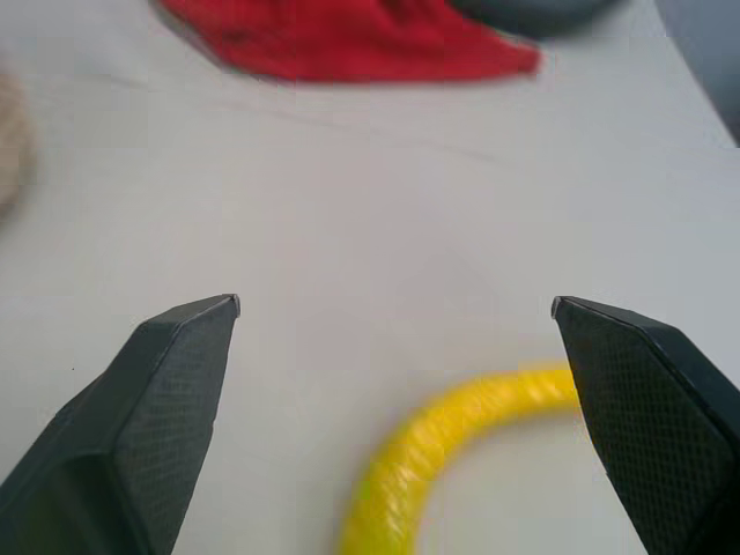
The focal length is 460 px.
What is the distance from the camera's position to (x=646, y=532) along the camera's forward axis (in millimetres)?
68

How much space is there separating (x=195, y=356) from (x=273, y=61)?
0.29m

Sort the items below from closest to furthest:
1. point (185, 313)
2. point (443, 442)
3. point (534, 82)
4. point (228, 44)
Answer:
point (185, 313) → point (443, 442) → point (228, 44) → point (534, 82)

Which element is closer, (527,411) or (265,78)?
(527,411)

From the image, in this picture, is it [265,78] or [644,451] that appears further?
[265,78]

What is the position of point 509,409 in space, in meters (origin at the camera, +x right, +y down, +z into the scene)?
(0.054, 0.050, 0.169)

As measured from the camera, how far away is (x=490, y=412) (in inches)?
6.57

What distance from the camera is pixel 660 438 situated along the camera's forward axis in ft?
0.22

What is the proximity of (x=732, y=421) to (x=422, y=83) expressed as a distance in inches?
13.95

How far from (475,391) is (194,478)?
0.389 feet

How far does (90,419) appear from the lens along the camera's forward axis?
5.7 centimetres

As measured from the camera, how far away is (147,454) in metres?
0.06

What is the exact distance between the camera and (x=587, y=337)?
0.289 feet

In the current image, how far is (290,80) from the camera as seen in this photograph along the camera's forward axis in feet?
1.04

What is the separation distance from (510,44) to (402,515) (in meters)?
0.42

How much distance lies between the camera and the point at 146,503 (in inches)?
2.34

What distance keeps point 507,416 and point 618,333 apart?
102 mm

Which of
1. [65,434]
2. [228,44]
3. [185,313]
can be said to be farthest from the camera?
[228,44]

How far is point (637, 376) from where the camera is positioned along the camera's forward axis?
7.1cm

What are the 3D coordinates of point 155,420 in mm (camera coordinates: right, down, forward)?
(-29, 20, 62)

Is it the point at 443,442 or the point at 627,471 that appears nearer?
the point at 627,471

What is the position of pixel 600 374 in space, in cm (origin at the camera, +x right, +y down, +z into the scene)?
(4.3, 1.8, 8.3)
